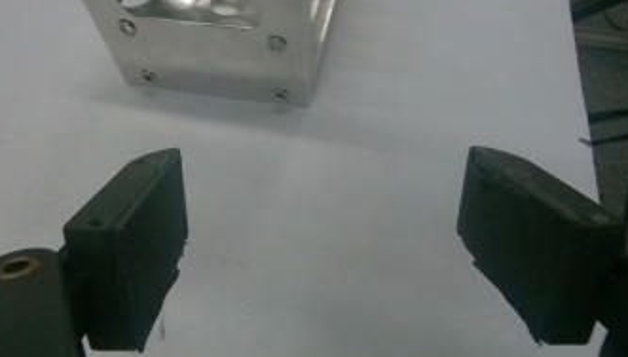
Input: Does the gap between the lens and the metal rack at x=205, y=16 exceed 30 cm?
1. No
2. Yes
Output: 1
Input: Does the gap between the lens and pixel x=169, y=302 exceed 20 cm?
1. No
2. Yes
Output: 1
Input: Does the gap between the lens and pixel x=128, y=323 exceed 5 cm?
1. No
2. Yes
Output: 2
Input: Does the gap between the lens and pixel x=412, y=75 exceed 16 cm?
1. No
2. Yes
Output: 2
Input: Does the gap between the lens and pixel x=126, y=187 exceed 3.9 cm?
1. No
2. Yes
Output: 2
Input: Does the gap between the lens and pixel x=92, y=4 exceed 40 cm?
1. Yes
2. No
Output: 2
